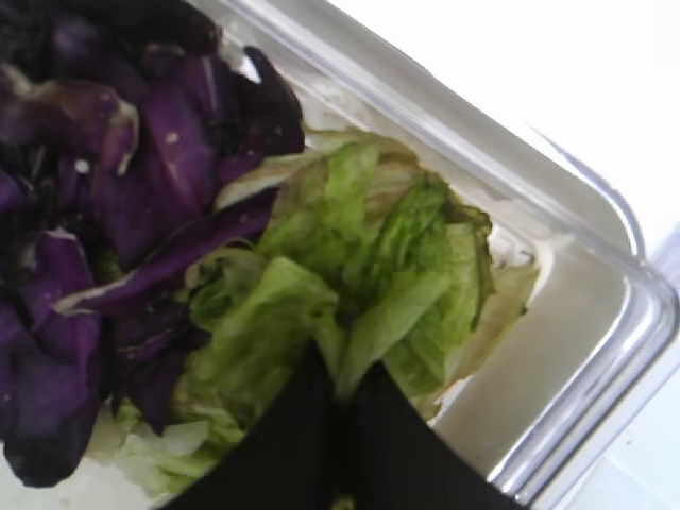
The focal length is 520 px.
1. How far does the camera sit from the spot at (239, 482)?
6.7 cm
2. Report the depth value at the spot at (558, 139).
14.5 cm
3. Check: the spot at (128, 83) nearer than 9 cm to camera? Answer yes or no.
no
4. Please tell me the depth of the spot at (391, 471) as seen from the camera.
6.9 cm
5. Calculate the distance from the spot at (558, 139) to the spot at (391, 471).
10.9 cm
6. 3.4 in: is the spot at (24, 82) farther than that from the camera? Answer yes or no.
yes
